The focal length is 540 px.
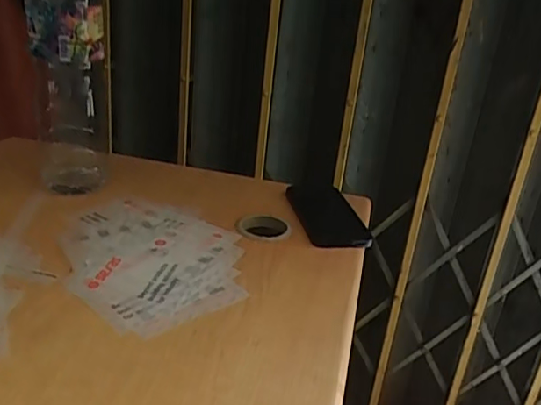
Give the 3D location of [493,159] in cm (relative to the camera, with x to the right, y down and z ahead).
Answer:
(46.5, -9.1, 113.5)

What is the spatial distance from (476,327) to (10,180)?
91.9 centimetres

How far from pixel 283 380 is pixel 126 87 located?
0.78 meters

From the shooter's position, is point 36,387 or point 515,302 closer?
point 36,387

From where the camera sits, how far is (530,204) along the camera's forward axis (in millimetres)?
1080

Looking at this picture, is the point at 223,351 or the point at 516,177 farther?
the point at 516,177

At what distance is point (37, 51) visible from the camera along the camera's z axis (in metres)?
0.61

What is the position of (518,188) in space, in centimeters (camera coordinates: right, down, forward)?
(46.0, -2.5, 100.9)

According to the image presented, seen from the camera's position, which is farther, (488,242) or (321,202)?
(488,242)

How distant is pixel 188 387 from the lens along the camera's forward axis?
41.7 centimetres

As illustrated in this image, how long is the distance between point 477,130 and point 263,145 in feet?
1.38

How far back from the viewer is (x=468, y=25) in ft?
3.13

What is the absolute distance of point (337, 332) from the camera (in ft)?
1.64

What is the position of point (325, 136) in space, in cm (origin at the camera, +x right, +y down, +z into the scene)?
(10.3, -12.5, 102.4)

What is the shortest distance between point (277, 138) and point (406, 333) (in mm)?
512

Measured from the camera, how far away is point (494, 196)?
1.18m

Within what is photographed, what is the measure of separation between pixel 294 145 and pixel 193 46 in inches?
10.50

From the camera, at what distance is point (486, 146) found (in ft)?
3.61

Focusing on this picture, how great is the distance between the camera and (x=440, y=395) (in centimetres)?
119.6

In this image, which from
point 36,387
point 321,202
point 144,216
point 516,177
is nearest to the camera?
point 36,387

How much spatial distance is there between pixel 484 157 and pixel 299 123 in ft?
1.33

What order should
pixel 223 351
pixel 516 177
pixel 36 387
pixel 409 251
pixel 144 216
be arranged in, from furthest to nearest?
pixel 409 251 → pixel 516 177 → pixel 144 216 → pixel 223 351 → pixel 36 387

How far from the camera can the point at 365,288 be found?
1.13 meters
